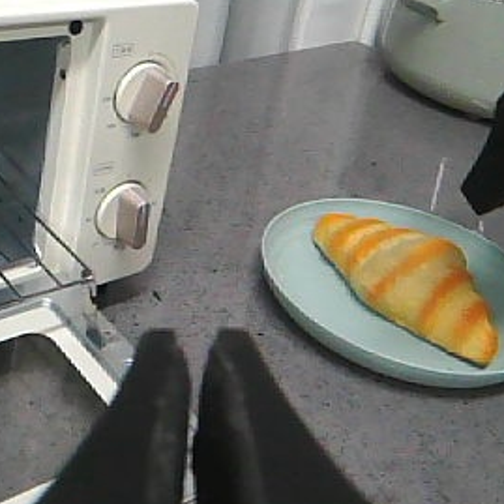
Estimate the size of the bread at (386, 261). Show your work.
True size ~ 13.9 cm
Edge pixels: (316, 223), (492, 320)
Size in pixels = sqrt((492 - 316)**2 + (320 - 223)**2) = 201 px
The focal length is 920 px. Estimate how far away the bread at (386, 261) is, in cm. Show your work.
Distance from the camera = focal length * true size / size in pixels = 920 * 13.9 / 201 = 63.6 cm
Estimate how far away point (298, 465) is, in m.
0.081
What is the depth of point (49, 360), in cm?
50.2
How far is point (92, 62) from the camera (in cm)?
46.2
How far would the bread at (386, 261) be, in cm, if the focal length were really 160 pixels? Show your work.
Distance from the camera = focal length * true size / size in pixels = 160 * 13.9 / 201 = 11.1 cm
